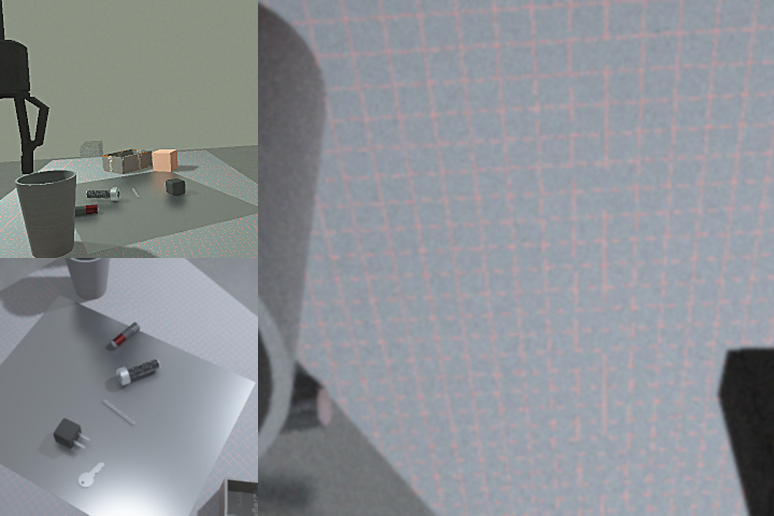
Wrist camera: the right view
I'd like the distance from the camera to point (x=331, y=476).
About 0.301 metres.
Using depth, how far is point (x=281, y=344) from point (x=299, y=254)?
About 0.025 metres.
Is point (x=474, y=439) at a shallower depth than point (x=299, y=254)? Return a boolean.
False
